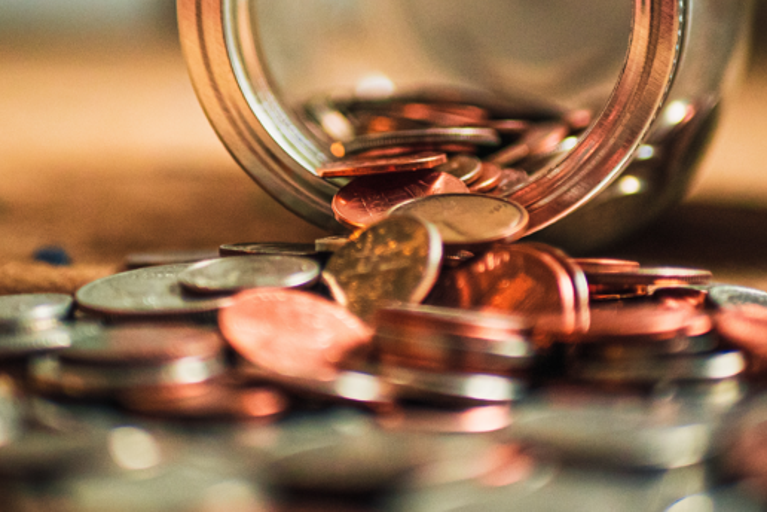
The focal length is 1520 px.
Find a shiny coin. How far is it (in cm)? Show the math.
Location: (616, 433)
Edge pixels: (513, 424), (712, 442)
Size in the image = sqrt((712 - 513)^2 + (442 - 424)^2) = 200 px
True size: about 2.1 cm
Depth = focal length * true size / size in the image = 1520 * 2.1 / 200 = 16.0 cm
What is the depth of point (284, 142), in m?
0.23
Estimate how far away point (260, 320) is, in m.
0.18
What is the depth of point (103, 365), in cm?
16.7
